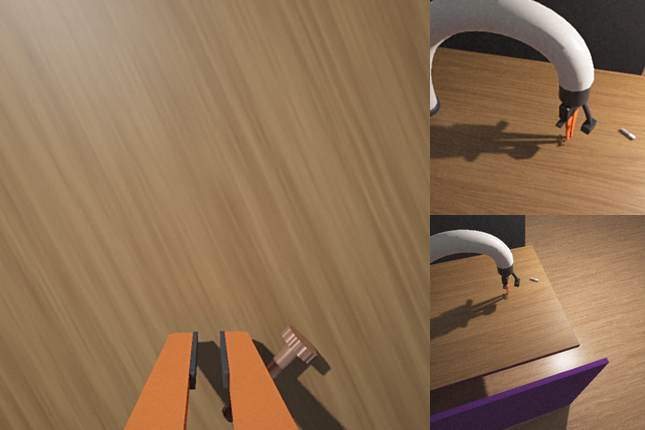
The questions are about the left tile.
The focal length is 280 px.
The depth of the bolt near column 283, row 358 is 3.5 in.
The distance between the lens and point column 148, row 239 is 3.6 in.
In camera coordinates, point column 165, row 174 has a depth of 3.6 in.
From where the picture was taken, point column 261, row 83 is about 3.4 in away.
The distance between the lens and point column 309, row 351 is 3.3 in.
